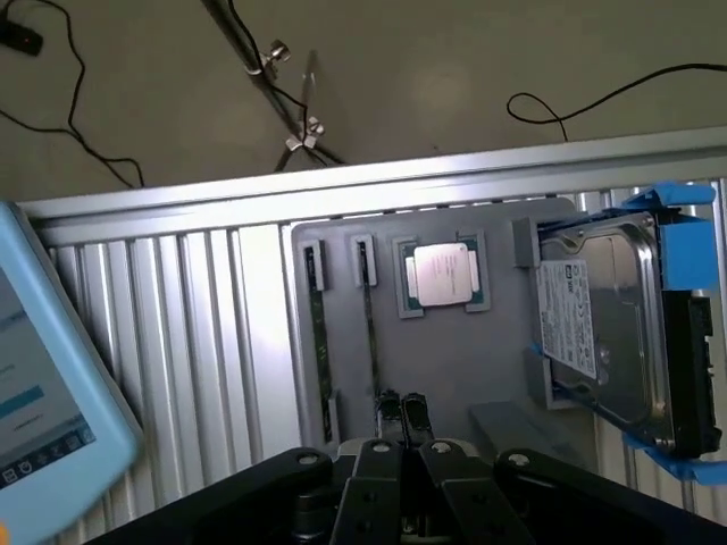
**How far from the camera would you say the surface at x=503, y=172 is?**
13.0 inches

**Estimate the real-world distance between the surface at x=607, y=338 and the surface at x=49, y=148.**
56.1 inches

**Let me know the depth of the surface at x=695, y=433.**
6.8 inches

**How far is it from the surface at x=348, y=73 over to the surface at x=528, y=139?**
20.0 inches

